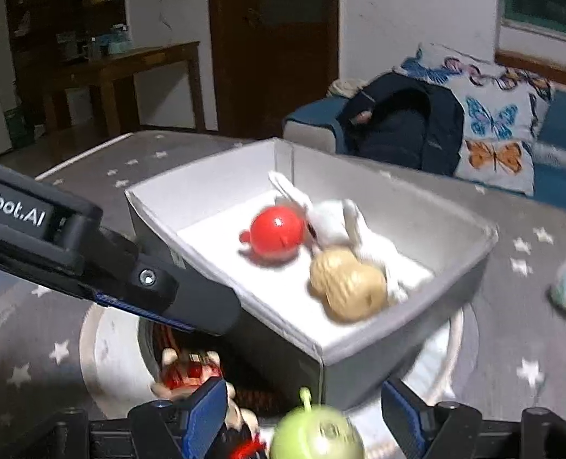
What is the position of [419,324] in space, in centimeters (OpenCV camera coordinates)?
(8.7, 5.9, 24.2)

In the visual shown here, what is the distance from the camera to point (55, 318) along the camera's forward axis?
326 millimetres

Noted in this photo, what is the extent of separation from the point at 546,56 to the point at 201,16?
205.7cm

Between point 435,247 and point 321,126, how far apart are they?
1032mm

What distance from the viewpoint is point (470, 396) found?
236 mm

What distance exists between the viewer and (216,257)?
0.385 metres

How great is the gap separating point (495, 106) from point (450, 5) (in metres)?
0.653

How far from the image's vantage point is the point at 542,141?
58.10 inches

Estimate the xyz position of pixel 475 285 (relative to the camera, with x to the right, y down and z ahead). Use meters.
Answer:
(0.154, 0.041, 0.298)

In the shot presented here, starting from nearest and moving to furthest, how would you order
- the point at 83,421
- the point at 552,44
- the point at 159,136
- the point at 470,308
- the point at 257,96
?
the point at 83,421, the point at 470,308, the point at 159,136, the point at 552,44, the point at 257,96

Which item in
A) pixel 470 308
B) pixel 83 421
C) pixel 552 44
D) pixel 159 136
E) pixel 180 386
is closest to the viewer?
pixel 83 421

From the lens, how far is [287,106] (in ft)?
8.377

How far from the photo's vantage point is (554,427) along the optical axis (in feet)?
0.218

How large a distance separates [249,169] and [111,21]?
318.9cm

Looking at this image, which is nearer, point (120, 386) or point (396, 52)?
point (120, 386)

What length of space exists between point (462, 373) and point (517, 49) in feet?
7.322

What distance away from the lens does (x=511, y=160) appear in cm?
131.3

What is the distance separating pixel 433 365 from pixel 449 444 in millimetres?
217

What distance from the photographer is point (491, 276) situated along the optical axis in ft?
1.146

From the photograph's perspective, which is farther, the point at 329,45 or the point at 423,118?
the point at 329,45

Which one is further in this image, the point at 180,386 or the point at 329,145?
the point at 329,145

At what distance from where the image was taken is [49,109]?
7.466 feet

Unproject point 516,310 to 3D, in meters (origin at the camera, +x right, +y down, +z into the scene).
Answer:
(0.204, 0.065, 0.305)
